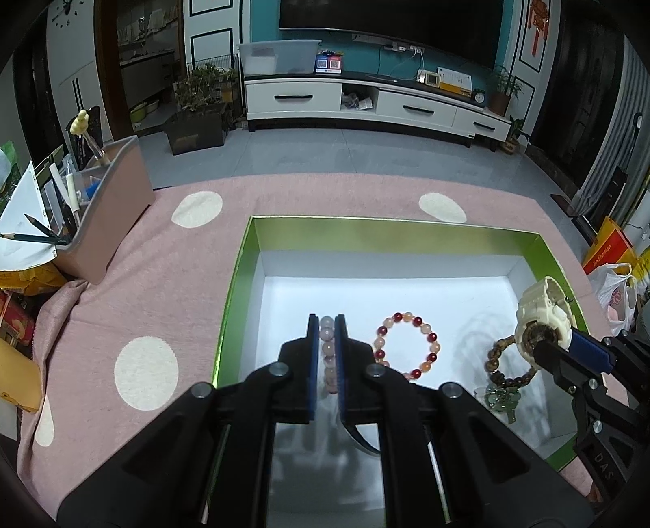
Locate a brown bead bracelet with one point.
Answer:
(507, 365)

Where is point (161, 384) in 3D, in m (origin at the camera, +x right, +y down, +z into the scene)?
(-0.132, 0.103, 0.150)

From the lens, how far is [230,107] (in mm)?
1380

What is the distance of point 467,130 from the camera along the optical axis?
4.930 feet

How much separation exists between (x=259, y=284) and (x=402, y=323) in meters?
0.124

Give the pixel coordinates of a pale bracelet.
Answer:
(328, 349)

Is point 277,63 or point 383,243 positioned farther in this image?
point 277,63

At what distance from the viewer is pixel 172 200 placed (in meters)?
0.295

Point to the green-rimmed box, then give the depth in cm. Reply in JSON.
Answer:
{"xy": [243, 264], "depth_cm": 15.1}

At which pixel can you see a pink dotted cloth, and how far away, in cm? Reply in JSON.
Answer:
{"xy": [162, 284], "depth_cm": 21.1}

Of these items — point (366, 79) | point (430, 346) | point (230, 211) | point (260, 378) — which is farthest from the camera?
point (366, 79)

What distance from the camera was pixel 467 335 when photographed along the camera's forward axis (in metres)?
0.193

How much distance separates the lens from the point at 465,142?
1.603 metres

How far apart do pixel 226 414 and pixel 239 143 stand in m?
1.585

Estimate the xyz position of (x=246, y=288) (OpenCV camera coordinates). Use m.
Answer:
(-0.052, 0.021, 0.159)

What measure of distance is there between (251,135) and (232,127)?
192 mm

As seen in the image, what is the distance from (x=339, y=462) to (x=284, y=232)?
171 mm

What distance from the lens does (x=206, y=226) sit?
0.265 metres

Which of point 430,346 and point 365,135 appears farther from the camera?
point 365,135

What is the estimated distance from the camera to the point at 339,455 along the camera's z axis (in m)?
0.130

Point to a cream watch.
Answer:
(542, 308)

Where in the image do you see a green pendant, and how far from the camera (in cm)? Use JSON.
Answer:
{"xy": [504, 399], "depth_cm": 14.1}

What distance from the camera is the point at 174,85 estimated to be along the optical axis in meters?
2.284
